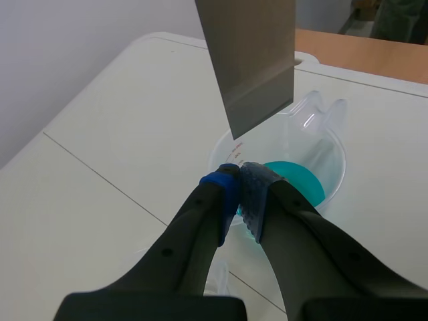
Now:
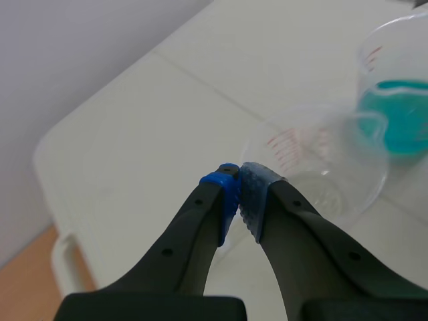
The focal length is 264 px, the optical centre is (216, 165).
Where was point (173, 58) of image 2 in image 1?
[63, 142]
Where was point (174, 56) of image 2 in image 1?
[65, 140]
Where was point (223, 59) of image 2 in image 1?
[114, 141]
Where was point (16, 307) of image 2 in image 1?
out of view
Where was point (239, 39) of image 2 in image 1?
[130, 115]
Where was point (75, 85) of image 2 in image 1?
out of view
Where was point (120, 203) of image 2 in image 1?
out of view
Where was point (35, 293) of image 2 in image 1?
out of view
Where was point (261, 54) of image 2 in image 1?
[151, 132]
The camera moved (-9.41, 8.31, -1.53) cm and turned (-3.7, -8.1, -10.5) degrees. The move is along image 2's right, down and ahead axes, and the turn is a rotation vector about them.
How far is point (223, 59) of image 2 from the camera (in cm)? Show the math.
Same point in image 1: (114, 141)
Lens distortion: small
Without the rotation = (114, 141) rotated by (3.7, 8.1, 10.5) degrees = (161, 111)
Disparity in x = 161 − 223 = -62 px
Pixels from centre = 161 − 216 = -55 px
Depth = (focal length × move right − pixels from centre × move ahead) / disparity = (264 × (-9.41) − (-55) × (-1.53)) / (-62) = (-2484.24 − 84.15) / (-62) = -2568.39 / (-62) = 41.4 cm
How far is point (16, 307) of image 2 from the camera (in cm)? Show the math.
Same point in image 1: out of view, so can't triangulate
Depth by eye ≈ 56.0 cm
